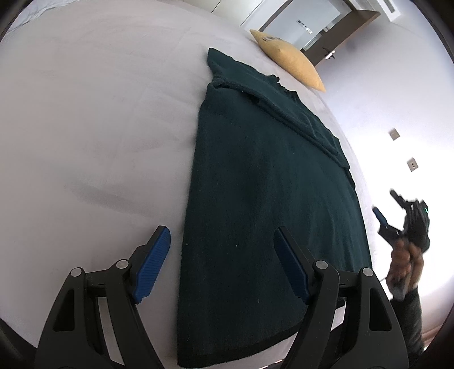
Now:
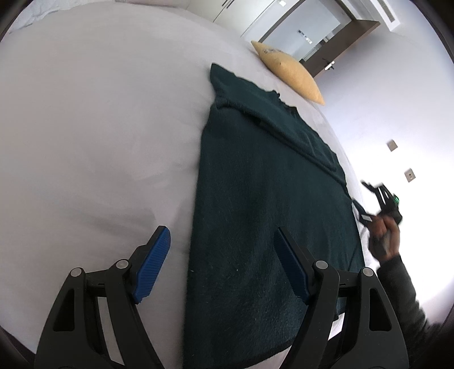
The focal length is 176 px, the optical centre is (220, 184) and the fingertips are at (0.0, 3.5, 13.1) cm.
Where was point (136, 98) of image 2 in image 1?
[132, 79]
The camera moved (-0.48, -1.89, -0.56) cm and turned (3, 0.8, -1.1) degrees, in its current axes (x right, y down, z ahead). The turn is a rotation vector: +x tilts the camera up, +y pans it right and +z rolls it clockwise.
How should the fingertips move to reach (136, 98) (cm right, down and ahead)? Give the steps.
In image 1: (132, 79)
Lens distortion: too large to triangulate
Estimated depth ≈ 18.4 cm
Right of the camera ≈ -10.5 cm
Down from the camera ≈ -10.8 cm
From the fingertips = (right, down, depth) - fingertips = (-10.5, -10.8, 18.4) - (0.0, 3.5, 13.1) = (-10.5, -14.3, 5.3) cm
Between the fingers? no
